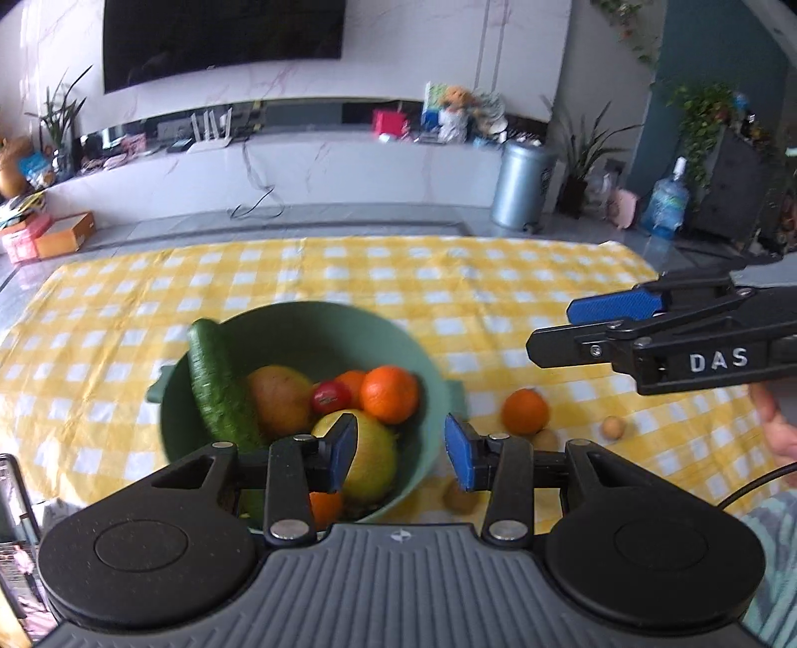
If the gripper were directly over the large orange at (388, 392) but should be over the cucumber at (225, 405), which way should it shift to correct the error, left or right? Left.
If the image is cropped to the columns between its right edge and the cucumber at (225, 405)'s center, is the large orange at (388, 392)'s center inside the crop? Yes.
